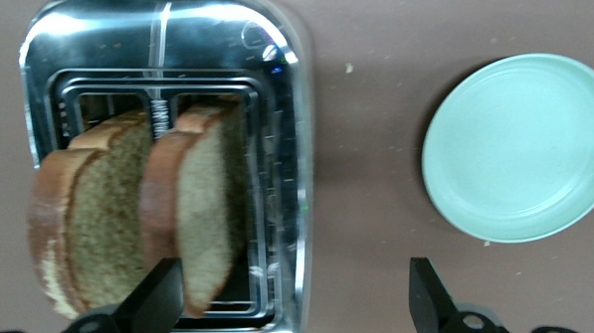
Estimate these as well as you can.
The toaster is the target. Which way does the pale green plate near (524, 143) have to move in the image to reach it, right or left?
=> left
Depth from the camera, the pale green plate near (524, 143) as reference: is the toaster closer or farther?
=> closer
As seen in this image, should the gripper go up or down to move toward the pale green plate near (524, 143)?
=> up
